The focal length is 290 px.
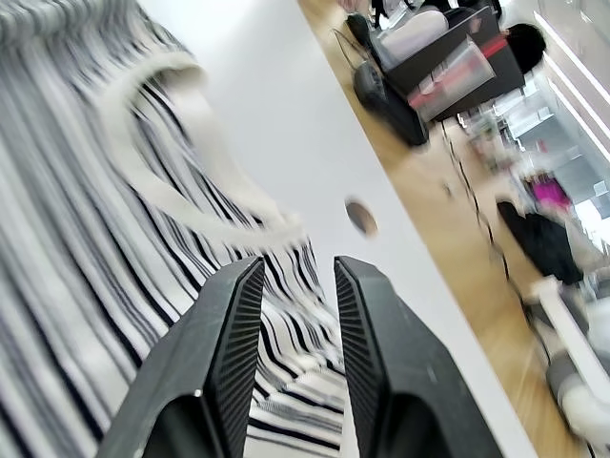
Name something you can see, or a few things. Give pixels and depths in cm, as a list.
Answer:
- white collar [192,196]: 16.6 cm

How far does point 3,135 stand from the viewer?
11.8cm

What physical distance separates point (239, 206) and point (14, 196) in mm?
103

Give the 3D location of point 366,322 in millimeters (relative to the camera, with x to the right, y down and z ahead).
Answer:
(14, 17, 63)

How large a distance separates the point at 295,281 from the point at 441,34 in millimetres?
688

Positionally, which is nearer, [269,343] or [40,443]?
[40,443]

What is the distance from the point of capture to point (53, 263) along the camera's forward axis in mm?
110

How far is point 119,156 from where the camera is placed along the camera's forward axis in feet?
0.482

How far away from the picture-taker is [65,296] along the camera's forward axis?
0.353ft

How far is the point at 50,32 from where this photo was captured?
5.84 inches

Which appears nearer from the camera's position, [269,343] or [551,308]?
[269,343]

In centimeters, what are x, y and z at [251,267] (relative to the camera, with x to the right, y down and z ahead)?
(-1.6, 0.6, 8.6)

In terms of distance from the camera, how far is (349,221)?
274 mm

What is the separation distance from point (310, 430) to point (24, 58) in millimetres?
228

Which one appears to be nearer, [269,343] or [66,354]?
[66,354]

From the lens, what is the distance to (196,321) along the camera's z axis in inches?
2.52

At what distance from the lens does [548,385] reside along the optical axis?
44.3cm

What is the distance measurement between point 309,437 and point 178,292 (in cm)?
9.4
